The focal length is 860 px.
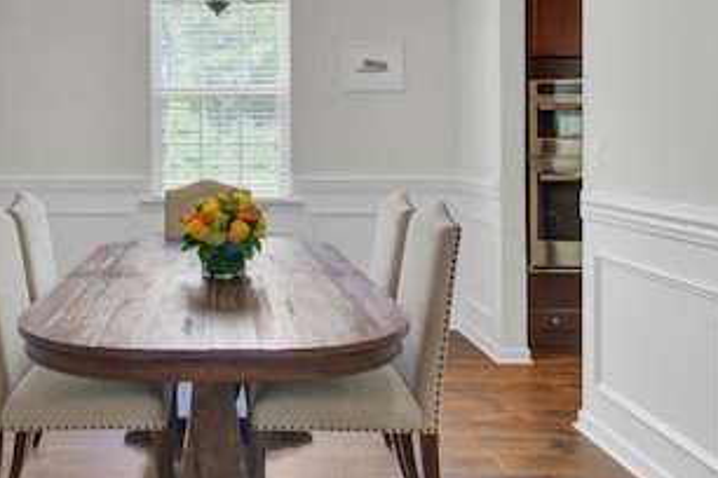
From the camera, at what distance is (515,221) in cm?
468

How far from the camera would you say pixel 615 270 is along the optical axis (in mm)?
3456

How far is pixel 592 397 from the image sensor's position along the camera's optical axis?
3669 millimetres

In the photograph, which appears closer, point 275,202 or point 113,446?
point 113,446

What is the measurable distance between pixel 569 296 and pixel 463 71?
143 centimetres

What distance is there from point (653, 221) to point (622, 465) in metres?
0.89

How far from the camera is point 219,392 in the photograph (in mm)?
2156

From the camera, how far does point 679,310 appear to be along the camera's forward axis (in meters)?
2.99

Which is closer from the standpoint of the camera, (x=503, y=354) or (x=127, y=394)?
(x=127, y=394)

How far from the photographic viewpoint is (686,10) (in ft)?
9.39

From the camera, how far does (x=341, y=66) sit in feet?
17.3

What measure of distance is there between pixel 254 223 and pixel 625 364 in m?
1.54

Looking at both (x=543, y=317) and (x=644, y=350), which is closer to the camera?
(x=644, y=350)

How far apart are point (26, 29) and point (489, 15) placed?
2.74 metres

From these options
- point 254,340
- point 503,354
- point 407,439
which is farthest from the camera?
point 503,354

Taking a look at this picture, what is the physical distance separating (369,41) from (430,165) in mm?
851

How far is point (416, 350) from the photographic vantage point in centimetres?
249

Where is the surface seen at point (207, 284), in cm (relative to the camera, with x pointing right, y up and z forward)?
(-49, -15, 275)

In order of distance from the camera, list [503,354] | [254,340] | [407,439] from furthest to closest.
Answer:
[503,354], [407,439], [254,340]

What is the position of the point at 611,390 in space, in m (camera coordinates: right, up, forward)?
(0.93, -0.56, 3.52)

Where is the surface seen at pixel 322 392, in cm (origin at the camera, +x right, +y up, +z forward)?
(-11, -41, 240)

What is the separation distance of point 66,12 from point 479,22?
97.0 inches

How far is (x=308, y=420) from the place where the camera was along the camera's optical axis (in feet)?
7.64
